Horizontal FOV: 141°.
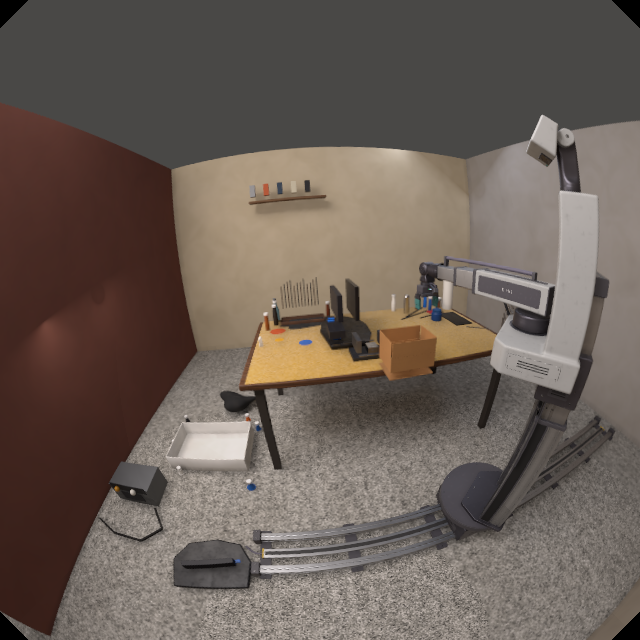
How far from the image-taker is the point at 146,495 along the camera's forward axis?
43.13 inches

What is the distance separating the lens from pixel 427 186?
3.018 metres

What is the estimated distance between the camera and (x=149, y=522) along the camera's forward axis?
3.297ft

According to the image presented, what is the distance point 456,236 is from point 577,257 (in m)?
3.359

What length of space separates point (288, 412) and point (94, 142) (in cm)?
282.4

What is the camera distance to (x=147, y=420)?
1920mm

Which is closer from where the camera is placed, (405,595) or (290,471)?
(405,595)

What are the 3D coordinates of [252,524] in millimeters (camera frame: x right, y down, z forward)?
(-379, 1149, 1117)

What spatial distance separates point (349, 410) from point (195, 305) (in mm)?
2427

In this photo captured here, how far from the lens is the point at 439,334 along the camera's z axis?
5.513ft

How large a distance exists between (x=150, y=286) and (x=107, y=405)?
1.318 metres

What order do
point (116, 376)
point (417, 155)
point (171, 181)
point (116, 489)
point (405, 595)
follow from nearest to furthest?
point (405, 595)
point (116, 489)
point (116, 376)
point (171, 181)
point (417, 155)

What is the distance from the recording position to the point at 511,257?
2514mm

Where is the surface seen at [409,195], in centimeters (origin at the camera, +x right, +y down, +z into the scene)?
(118.4, -164.7, 304.5)

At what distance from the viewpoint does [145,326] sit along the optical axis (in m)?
2.145

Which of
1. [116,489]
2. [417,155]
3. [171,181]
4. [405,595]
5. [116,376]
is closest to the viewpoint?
[405,595]

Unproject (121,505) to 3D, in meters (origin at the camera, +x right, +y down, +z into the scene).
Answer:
(-1.325, 1.238, 1.061)

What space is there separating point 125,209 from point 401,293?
3.424 meters

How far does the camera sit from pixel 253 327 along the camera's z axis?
341.4cm

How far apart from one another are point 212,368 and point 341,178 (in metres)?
2.823

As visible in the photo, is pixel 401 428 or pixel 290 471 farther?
pixel 401 428

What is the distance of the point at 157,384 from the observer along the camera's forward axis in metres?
2.231

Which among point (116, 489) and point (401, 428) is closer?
point (116, 489)
